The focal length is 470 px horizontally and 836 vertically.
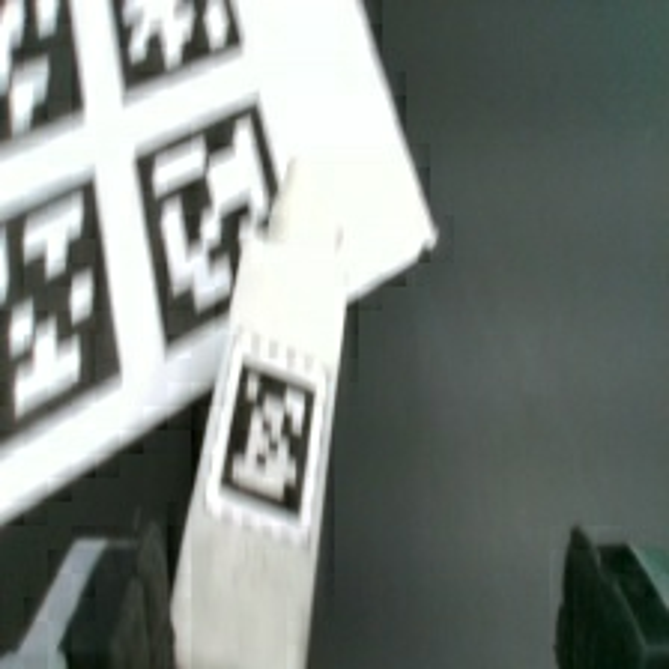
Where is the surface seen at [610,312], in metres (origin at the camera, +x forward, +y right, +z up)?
(0.174, 0.100, 0.004)

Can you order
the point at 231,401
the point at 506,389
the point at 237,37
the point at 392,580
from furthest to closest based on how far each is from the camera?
1. the point at 237,37
2. the point at 506,389
3. the point at 392,580
4. the point at 231,401

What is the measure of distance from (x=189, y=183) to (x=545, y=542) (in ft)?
0.451

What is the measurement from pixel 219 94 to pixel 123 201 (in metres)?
0.043

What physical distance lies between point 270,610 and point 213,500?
20 millimetres

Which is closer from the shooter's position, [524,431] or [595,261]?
[524,431]

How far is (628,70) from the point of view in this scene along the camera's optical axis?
21.1 cm

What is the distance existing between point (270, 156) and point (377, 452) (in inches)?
2.96

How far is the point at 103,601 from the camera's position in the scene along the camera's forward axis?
7.0 centimetres

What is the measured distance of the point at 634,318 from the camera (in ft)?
0.573

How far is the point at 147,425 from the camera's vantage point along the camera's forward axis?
14.5cm

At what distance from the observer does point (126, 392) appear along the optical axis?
0.147 meters

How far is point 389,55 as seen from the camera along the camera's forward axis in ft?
0.650

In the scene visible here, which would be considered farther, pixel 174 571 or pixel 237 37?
pixel 237 37

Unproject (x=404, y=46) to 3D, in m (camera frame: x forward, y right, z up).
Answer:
(0.200, 0.028, 0.068)

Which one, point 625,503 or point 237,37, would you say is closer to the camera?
point 625,503

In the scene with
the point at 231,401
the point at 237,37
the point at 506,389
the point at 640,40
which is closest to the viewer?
the point at 231,401

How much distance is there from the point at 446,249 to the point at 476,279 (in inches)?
0.49

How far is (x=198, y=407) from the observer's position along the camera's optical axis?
148mm

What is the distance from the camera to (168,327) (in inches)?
6.07

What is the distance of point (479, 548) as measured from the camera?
145 millimetres

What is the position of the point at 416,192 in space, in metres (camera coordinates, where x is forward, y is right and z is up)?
(0.180, 0.030, 0.029)
